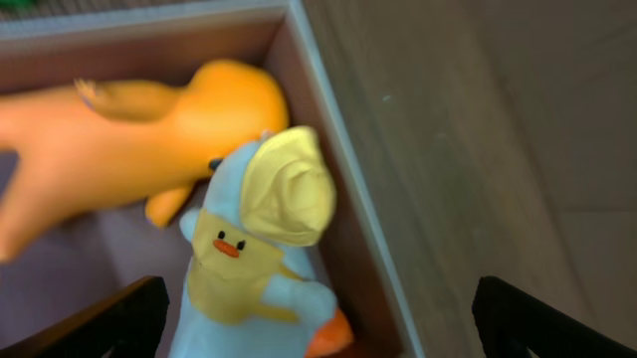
To face the orange toy near 130,119 head-on, the hand should translate eight centimetres left and four centimetres up.
The side-to-side move that centers the gripper on the duck plush near 254,260 is three centimetres left.
For the fingertips to be even with the duck plush near 254,260, the arm must advance five centimetres.
Projected onto the approach axis, the distance from the fingertips to the orange toy near 130,119 comes to seven centimetres.
